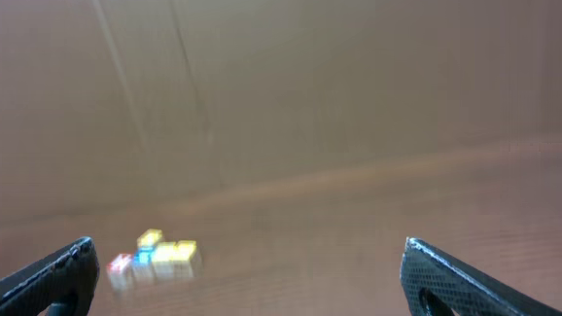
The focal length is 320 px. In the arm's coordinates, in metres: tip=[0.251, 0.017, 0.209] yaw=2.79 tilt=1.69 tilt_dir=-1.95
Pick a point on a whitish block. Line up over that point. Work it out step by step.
Whitish block: at (118, 268)
Spot straight below the gripper: below the image
Error right in the image: about -0.236 m
Error up in the image: about 0.281 m
Image right, in the arm's axes = (cos(yaw), sin(yaw)) = (cos(2.79), sin(2.79)) = (-0.939, 0.344)
Image up, in the arm's axes = (-sin(yaw), cos(yaw)) = (-0.344, -0.939)
Move = error right * image right + error up * image up = -0.236 * (-0.939, 0.344) + 0.281 * (-0.344, -0.939) = (0.125, -0.345) m
Goal = tip + move = (0.251, 0.017) + (0.125, -0.345) = (0.376, -0.328) m
Distance to move = sqrt(0.125^2 + (-0.345)^2) = 0.367 m
Lined up before moving (within 0.02 m)? 0.367 >= 0.02, so no
